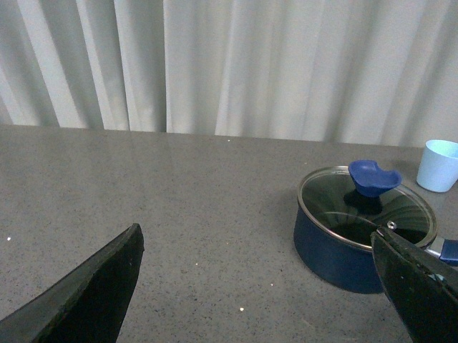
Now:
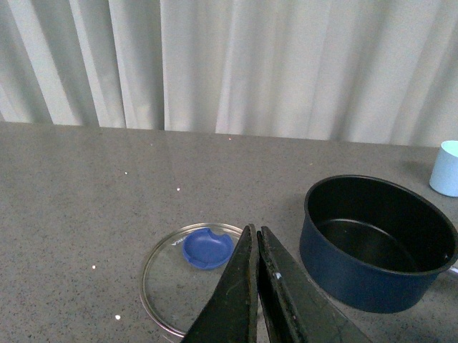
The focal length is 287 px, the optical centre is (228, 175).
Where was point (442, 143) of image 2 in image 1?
[427, 142]
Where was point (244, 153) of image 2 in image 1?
[242, 154]
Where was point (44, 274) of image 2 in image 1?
[57, 261]
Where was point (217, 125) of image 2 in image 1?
[216, 127]
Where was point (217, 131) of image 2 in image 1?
[216, 133]
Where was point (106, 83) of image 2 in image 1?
[111, 87]
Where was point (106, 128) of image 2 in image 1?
[111, 131]
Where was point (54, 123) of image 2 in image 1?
[61, 126]
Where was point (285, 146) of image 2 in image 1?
[281, 146]
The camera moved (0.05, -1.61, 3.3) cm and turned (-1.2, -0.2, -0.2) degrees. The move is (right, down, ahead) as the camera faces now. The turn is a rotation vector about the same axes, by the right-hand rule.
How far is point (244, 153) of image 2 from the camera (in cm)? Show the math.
Match in image 1: (242, 154)
Lens distortion: small
Corrected for the turn = (242, 154) rotated by (1.2, 0.2, 0.2) degrees = (243, 148)
Shift in y = 148 − 153 = -5 px, too small to triangulate
Estimated depth ≈ 63.5 cm
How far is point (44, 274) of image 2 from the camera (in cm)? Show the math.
Match in image 1: (57, 261)
Lens distortion: small
Corrected for the turn = (57, 261) rotated by (1.2, 0.2, 0.2) degrees = (59, 254)
Shift in y = 254 − 274 = -20 px
Pixels from centre = 254 − 175 = 79 px
Depth = (focal length × move down − pixels from centre × move ahead) ÷ shift = (287 × (-1.61) − 79 × 3.3) ÷ (-20) = (-462.07 − 260.7) ÷ (-20) = -722.77 ÷ (-20) = 36.1 cm
